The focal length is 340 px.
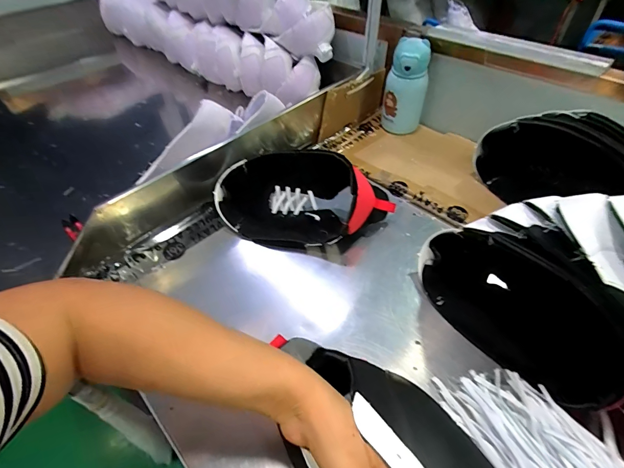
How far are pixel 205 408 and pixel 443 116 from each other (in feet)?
2.256

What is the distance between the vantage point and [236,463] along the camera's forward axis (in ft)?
1.163

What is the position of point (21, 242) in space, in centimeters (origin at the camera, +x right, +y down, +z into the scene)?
(-47.9, 1.4, 56.8)

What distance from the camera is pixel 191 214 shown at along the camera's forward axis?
23.66 inches

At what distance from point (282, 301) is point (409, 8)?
2547mm

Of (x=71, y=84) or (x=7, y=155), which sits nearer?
(x=7, y=155)

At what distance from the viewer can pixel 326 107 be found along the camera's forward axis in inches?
27.20

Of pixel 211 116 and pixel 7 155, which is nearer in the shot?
pixel 211 116

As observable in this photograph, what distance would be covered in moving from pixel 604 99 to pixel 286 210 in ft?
1.784

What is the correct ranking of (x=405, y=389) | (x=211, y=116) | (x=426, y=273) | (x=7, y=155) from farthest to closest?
(x=7, y=155)
(x=211, y=116)
(x=426, y=273)
(x=405, y=389)

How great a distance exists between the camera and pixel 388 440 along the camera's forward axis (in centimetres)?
26.2

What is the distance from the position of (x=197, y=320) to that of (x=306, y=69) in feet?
2.194

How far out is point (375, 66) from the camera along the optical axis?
75.4 cm

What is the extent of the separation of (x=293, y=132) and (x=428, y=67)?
290 millimetres

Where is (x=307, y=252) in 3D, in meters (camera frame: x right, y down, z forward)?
(-0.006, 0.029, 0.545)

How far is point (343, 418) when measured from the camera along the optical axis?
258 millimetres

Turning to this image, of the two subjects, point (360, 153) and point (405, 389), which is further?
point (360, 153)

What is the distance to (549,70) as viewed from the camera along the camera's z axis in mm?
581

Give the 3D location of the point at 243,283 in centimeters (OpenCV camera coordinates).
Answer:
(-11.0, 8.0, 55.3)

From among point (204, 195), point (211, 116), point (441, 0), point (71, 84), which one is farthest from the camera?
point (441, 0)

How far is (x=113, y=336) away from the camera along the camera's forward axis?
25.7cm

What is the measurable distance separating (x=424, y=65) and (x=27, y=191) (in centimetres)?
80.5

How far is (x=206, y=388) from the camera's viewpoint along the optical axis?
0.270m
